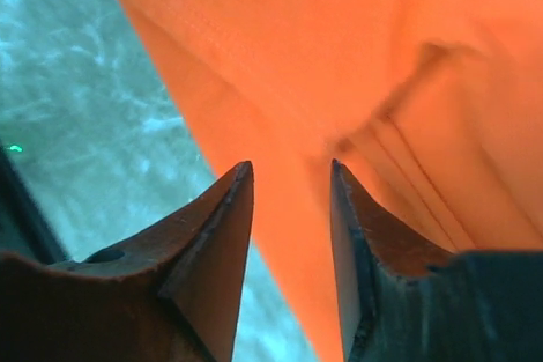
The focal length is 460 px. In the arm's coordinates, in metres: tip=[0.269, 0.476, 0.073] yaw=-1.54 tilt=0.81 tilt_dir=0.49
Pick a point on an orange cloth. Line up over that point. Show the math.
Orange cloth: pixel (429, 14)
Where the gripper would land: (340, 145)
Gap right in the picture: about 0.034 m
Gap up in the picture: about 0.053 m
Picture right, in the arm's axes = (cos(yaw), sin(yaw)) = (cos(-1.54), sin(-1.54)) = (0.031, -1.000)
Picture up, in the arm's axes = (-sin(yaw), cos(yaw)) = (1.000, 0.031)
Move = gap right * picture right + gap up * picture up = 0.034 * (0.031, -1.000) + 0.053 * (1.000, 0.031) = (0.054, -0.032) m
Target = tip + move = (0.269, 0.476) + (0.054, -0.032) = (0.323, 0.444) m
Distance to move = sqrt(0.054^2 + (-0.032)^2) = 0.063 m
Lined up already (within 0.02 m)? 0.063 >= 0.02, so no
